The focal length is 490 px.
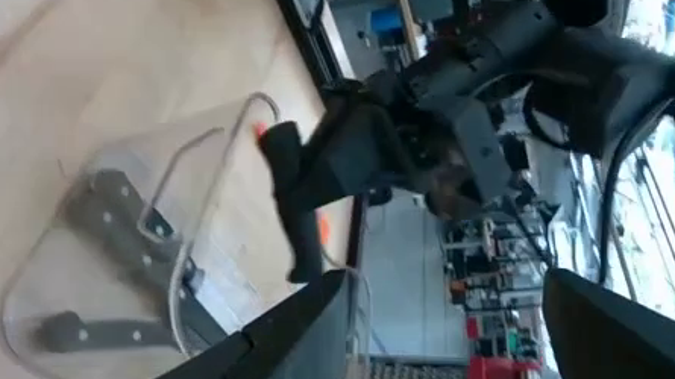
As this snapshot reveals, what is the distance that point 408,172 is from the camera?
0.901ft

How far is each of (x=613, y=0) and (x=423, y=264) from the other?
3.831 m

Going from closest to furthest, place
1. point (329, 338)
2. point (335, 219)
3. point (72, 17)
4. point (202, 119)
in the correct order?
1. point (329, 338)
2. point (72, 17)
3. point (202, 119)
4. point (335, 219)

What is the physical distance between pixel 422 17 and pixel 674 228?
3.385 m

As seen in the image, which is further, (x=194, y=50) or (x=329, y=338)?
(x=194, y=50)

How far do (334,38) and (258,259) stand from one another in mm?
439

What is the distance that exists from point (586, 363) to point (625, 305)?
1.2 centimetres

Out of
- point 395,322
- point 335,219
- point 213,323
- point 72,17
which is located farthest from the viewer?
point 395,322

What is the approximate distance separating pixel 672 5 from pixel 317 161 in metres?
4.881

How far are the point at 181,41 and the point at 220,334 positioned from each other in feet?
0.788

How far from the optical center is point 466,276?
4.078 metres

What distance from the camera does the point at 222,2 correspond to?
0.493 m

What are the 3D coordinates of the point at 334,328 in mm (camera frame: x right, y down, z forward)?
(0, 25, 89)

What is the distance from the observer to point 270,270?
51.1cm

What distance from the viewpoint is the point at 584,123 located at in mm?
254

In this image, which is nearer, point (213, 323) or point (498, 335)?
point (213, 323)

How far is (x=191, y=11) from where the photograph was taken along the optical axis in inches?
17.36

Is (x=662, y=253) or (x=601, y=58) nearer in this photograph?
(x=601, y=58)

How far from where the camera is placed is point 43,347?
0.269m

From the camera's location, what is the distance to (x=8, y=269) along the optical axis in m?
0.258

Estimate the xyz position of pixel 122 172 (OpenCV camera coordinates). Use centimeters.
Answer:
(-13.0, -1.0, 31.5)

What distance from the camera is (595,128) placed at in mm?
248

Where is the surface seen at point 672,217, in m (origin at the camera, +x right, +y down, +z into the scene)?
(3.077, 0.255, 4.109)
